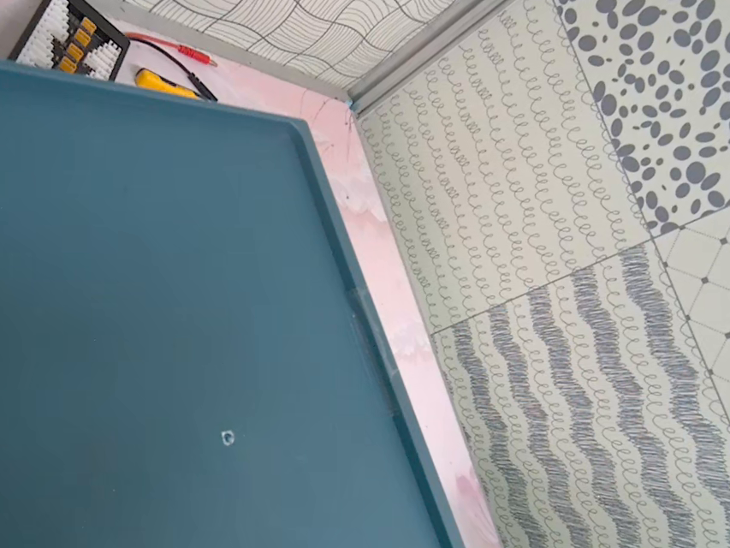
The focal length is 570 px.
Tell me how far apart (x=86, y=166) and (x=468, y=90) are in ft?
2.386

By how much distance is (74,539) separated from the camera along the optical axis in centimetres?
10.4

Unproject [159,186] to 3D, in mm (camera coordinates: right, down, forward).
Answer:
(-60, -23, 162)

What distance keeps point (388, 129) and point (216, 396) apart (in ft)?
2.523

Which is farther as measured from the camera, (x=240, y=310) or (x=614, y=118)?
(x=614, y=118)

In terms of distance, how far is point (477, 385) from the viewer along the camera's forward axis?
804 millimetres

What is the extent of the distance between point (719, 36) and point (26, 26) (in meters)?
0.658

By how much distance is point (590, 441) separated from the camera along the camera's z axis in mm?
723

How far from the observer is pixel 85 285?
0.129 m

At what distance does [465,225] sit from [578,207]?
0.142 m

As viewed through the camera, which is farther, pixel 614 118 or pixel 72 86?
pixel 614 118

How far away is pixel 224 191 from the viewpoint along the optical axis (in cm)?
18.5

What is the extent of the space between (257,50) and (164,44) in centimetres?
16.8

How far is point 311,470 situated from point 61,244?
9.2 centimetres

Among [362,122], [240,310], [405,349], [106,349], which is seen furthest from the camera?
[362,122]

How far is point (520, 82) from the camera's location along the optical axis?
77.7cm

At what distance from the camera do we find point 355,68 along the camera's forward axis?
2.724 ft

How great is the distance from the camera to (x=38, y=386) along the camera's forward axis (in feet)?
0.364

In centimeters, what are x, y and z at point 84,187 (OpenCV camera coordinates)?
(-7.1, -2.0, 14.0)

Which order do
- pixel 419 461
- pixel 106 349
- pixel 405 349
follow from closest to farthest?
pixel 106 349 → pixel 419 461 → pixel 405 349

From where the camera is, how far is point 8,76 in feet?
0.435

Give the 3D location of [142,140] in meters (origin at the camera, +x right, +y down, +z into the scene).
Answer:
(-0.065, -0.035, 0.164)

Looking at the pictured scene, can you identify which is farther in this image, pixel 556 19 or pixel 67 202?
pixel 556 19
